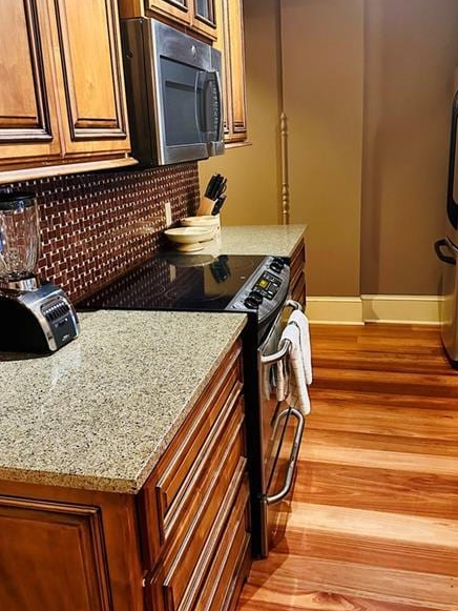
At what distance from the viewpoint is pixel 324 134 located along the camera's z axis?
3.76 metres

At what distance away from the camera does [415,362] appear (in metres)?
3.38

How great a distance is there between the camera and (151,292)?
1.75 metres

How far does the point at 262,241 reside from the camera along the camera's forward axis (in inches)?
103

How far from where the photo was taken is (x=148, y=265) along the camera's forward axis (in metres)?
2.18

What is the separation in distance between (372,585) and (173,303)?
1.10 meters

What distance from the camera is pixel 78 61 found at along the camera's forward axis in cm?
126

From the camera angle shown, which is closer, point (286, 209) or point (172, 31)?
point (172, 31)

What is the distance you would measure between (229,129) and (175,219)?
51 cm

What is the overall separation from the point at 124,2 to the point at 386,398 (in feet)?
7.57

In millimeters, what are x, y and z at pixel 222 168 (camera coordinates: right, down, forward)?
(-52, -1034, 4039)

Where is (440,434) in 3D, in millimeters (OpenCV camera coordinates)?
(1001, 609, 2581)

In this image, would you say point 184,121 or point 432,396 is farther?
point 432,396

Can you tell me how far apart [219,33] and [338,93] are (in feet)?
5.21

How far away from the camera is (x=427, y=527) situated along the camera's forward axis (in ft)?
6.56

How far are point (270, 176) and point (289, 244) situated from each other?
164 centimetres

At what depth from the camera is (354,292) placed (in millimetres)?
4030

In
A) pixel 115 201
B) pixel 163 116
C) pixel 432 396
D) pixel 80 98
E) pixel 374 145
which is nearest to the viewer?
pixel 80 98

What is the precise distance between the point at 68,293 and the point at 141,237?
2.07 ft

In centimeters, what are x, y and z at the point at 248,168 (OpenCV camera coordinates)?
(15, -103, 401)

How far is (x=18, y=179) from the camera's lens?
1.02 m

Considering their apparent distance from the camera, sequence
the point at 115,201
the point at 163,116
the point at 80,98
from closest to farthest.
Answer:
the point at 80,98
the point at 163,116
the point at 115,201
